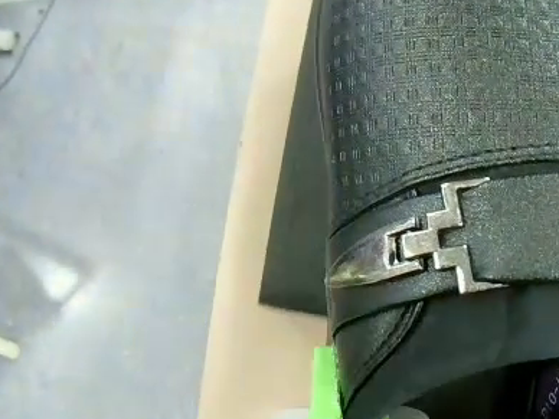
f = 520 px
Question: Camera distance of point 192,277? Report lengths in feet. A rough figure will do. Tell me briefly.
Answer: Around 4 feet.

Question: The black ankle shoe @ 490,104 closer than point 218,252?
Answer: yes

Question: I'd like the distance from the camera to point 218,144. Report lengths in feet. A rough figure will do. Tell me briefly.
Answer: Looks like 4 feet.

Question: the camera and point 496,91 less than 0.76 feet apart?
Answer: yes

